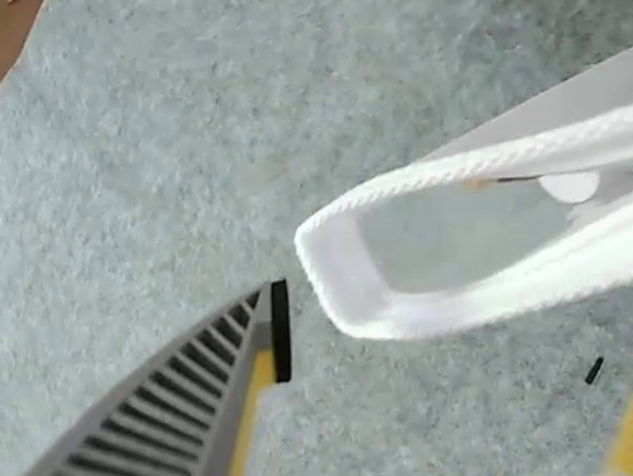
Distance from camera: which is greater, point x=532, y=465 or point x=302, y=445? The farther one is point x=302, y=445.
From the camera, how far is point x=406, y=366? 34.0 cm or so.
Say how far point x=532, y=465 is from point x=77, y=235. It's about 35.1 cm.
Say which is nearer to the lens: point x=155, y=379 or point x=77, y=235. Point x=155, y=379 is nearer.
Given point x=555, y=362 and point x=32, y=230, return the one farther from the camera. It's point x=32, y=230.
